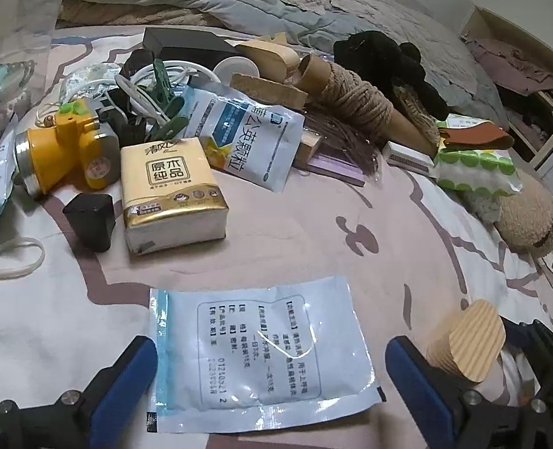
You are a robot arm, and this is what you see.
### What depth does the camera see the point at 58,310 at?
9.6 centimeters

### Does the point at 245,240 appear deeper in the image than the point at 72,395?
yep

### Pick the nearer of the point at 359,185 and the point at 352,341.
the point at 352,341

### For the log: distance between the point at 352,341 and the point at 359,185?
15.1 centimeters

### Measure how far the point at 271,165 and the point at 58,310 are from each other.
16.3 centimeters

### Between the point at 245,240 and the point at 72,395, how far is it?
11.8 centimeters

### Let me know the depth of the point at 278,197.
19.0 centimeters

